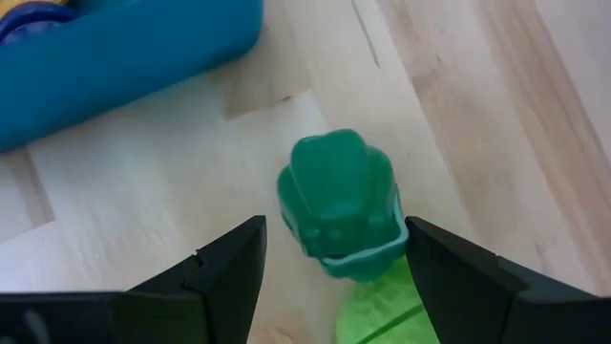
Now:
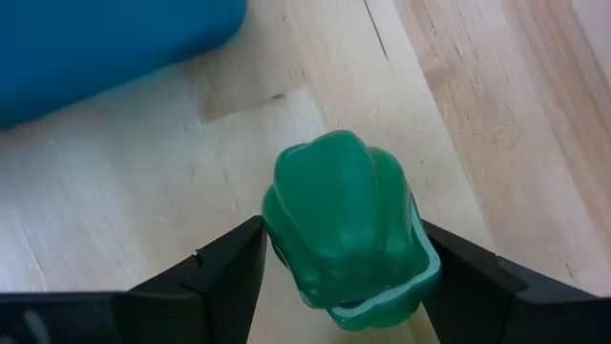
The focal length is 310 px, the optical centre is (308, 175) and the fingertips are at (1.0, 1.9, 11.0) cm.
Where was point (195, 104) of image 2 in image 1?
[219, 105]
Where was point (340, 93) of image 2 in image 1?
[338, 96]
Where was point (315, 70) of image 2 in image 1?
[318, 76]
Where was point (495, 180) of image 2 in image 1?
[473, 171]
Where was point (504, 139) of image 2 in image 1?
[480, 135]
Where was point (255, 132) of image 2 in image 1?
[268, 129]
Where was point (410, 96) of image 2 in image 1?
[398, 98]
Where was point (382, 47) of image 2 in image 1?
[374, 57]
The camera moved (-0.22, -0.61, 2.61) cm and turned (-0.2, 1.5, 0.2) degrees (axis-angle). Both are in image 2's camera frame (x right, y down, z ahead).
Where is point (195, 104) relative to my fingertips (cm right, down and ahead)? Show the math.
In image 1: (219, 105)
Lens distortion: small
With the camera's turn undone = (219, 105) rotated by (0.2, -1.5, -0.2) degrees = (210, 104)
Shift in x = 210 - 195 = 15 px
Pixels from centre = 210 - 308 = -98 px
Depth = (focal length · move right - pixels from centre · move ahead) / shift = (310 · (-0.22) - (-98) · 2.61) / 15 = (-68.2 - (-255.78)) / 15 = 187.58 / 15 = 12.5 cm
Right of the camera = (x - centre x) · depth / focal length = (195 - 308) · 12.5 / 310 = -4.6 cm
Down from the camera = (y - centre y) · depth / focal length = (104 - 175) · 12.5 / 310 = -2.9 cm
Offset = (right, down, depth) - fingertips = (-4.6, -2.9, 12.5) - (1.0, 1.9, 11.0) = (-5.6, -4.8, 1.5) cm
Is that point where the fingertips would close? no
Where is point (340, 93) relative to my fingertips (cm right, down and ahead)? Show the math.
In image 1: (338, 96)
Lens distortion: small
With the camera's turn undone = (338, 96) rotated by (0.2, -1.5, -0.2) degrees = (330, 95)
Shift in x = 330 - 340 = -10 px
Pixels from centre = 330 - 308 = 22 px
Depth = (focal length · move right - pixels from centre · move ahead) / shift = (310 · (-0.22) - 22 · 2.61) / (-10) = (-68.2 - 57.42) / (-10) = -125.62 / (-10) = 12.6 cm
Right of the camera = (x - centre x) · depth / focal length = (340 - 308) · 12.6 / 310 = 1.3 cm
Down from the camera = (y - centre y) · depth / focal length = (93 - 175) · 12.6 / 310 = -3.3 cm
Offset = (right, down, depth) - fingertips = (1.3, -3.3, 12.6) - (1.0, 1.9, 11.0) = (0.3, -5.2, 1.6) cm
Is that point where the fingertips would close? no
